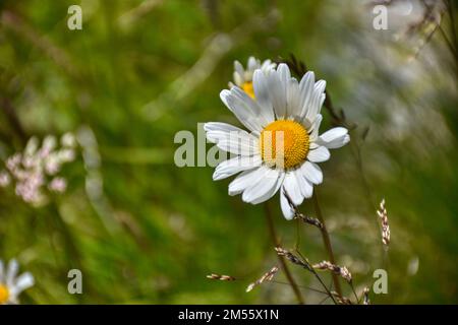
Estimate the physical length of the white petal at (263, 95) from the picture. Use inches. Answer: about 0.7 inches
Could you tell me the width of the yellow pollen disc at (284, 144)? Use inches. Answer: about 0.6 inches
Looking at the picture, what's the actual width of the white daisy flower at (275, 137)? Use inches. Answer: about 1.7 inches
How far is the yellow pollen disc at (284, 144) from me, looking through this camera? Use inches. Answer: about 11.7 inches
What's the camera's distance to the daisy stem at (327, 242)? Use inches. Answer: about 11.7 inches
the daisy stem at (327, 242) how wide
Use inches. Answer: about 0.1 inches
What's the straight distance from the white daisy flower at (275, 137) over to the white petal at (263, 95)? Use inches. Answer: about 0.6 inches
